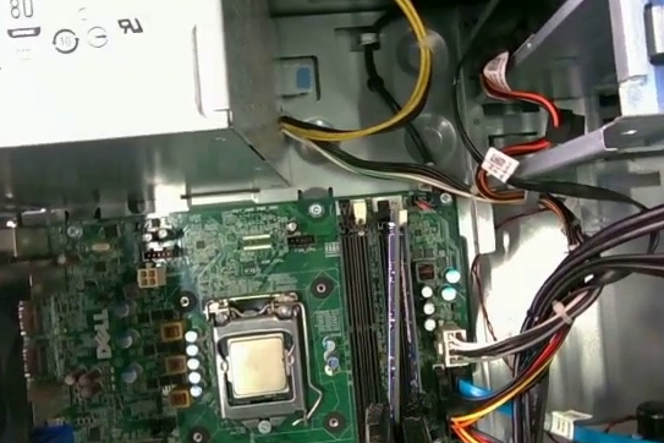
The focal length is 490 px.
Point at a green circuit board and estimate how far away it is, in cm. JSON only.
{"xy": [125, 329], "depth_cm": 26.4}
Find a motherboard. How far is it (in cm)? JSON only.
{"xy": [212, 344], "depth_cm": 26.2}
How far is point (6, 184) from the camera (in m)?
0.18
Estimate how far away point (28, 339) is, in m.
0.26
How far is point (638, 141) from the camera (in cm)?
16.1
